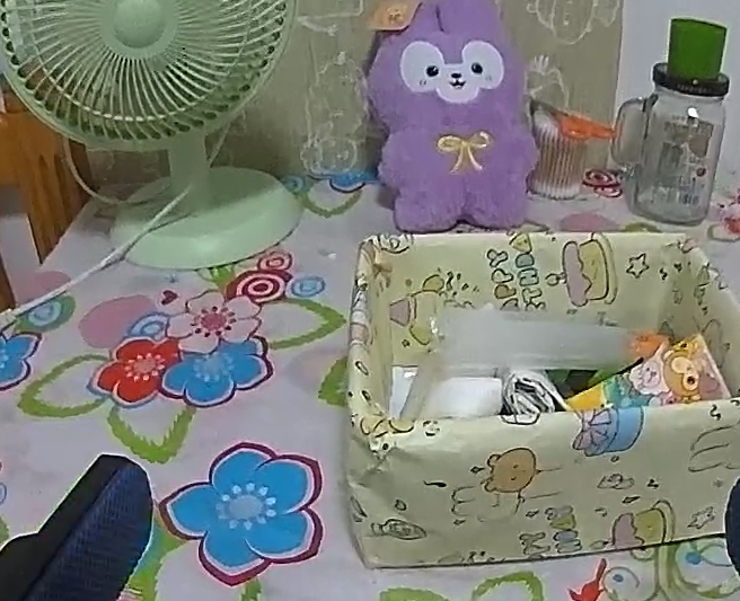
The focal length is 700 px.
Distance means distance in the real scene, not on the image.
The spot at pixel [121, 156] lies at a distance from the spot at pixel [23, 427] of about 38.0 cm.
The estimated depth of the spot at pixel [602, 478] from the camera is 26.8 cm.
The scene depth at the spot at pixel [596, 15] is 62.0 cm.
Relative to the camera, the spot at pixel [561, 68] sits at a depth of 65.0 cm.
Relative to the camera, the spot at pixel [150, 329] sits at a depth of 47.8 cm.
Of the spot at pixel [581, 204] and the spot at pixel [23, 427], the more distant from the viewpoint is the spot at pixel [581, 204].
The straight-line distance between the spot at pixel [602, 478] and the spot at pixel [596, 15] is 51.7 cm.
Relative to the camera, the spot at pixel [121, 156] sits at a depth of 69.0 cm.
